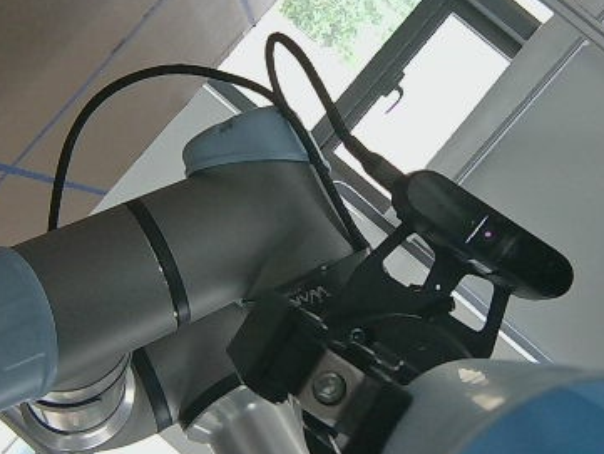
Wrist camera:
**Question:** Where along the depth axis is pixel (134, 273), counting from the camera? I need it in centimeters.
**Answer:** 40.5

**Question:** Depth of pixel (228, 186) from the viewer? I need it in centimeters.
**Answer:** 43.6

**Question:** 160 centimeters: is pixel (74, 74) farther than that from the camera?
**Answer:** no

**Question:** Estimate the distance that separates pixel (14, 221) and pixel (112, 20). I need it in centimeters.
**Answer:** 35.8

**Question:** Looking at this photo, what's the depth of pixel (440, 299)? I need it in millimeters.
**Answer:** 351

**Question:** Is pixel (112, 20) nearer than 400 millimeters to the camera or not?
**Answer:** no

